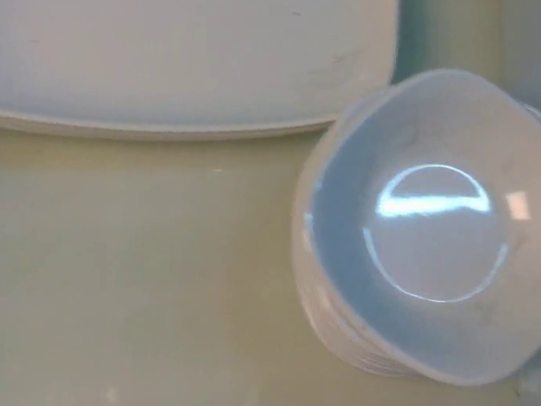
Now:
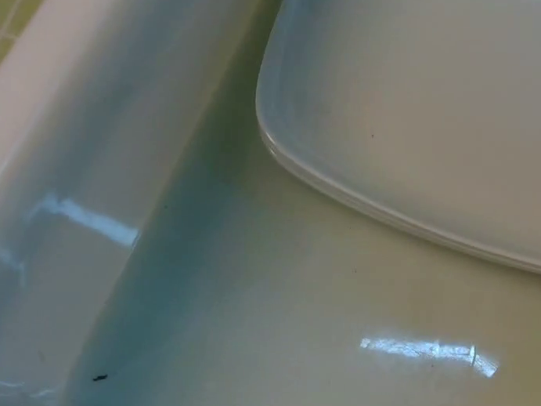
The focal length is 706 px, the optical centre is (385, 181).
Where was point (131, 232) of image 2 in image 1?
out of view
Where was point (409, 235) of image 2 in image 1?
[113, 140]
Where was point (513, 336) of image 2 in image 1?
[256, 208]
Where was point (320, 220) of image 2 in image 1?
[3, 155]
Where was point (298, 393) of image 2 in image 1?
[33, 342]
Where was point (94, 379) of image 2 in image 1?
out of view
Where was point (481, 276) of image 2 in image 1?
[206, 158]
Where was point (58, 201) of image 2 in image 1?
out of view
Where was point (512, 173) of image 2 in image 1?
[207, 41]
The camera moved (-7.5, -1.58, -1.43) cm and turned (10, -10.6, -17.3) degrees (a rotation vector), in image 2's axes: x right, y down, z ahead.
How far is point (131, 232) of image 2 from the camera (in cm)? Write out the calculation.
Match in image 1: out of view, so can't triangulate
Depth: about 33.0 cm
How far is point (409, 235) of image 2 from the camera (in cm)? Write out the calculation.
Match in image 1: (113, 140)
Lens distortion: small
Without the rotation = (113, 140) rotated by (-10, 10.6, 17.3) degrees = (258, 205)
Shift in x = 258 - 409 = -151 px
Pixels from centre = 258 - 385 = -127 px
Depth = (focal length * move right - pixels from centre * move ahead) / shift = (706 * (-7.5) - (-127) * (-1.43)) / (-151) = (-5295 - 181.61) / (-151) = -5476.61 / (-151) = 36.3 cm
